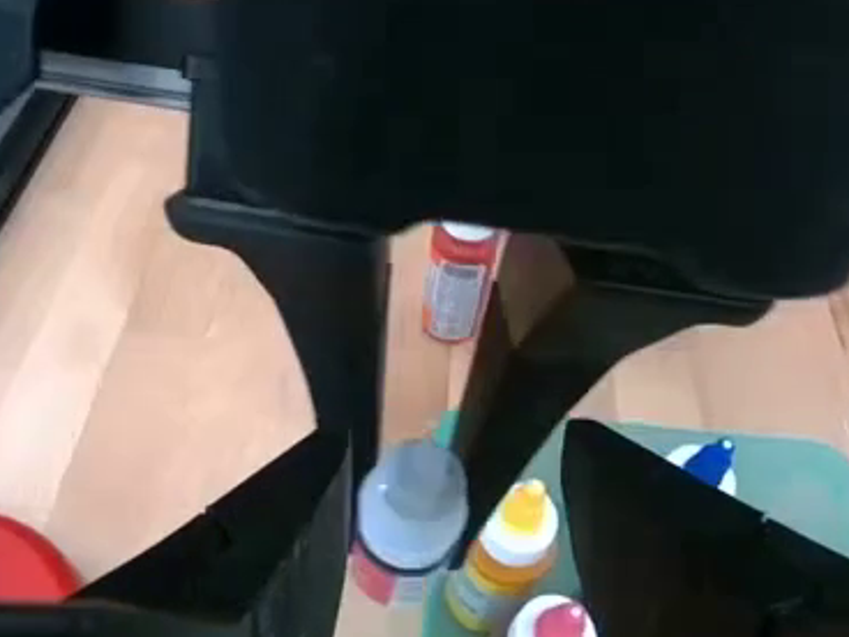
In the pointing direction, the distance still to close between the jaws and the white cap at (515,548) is 4.8 inches.
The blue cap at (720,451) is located 7.6 inches from the end effector's fingertips.
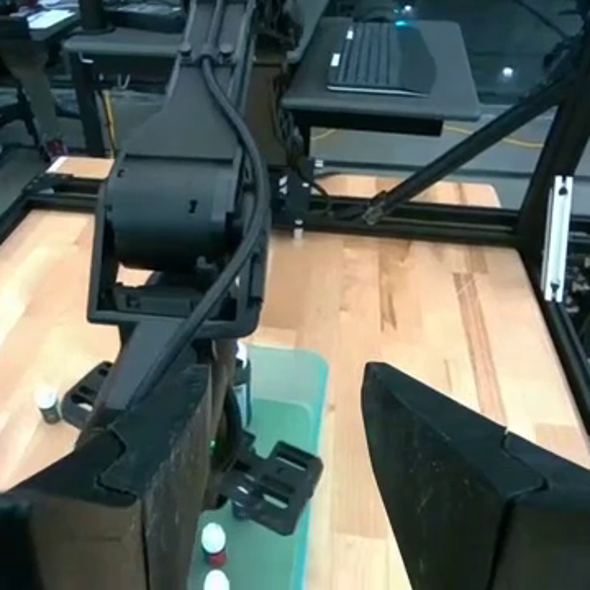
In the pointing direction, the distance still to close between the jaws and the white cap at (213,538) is 8.3 inches.
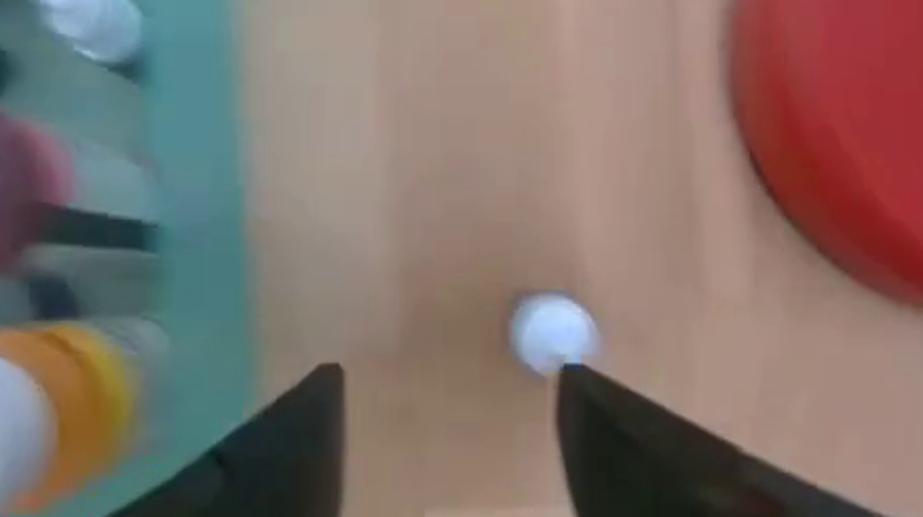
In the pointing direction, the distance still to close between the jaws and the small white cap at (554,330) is 1.8 inches.
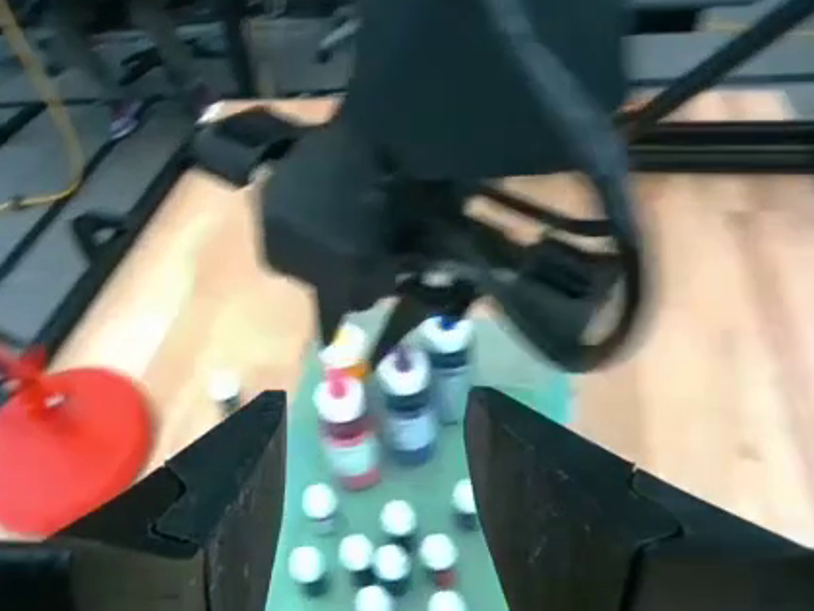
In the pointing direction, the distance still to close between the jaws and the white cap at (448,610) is 7.1 inches.
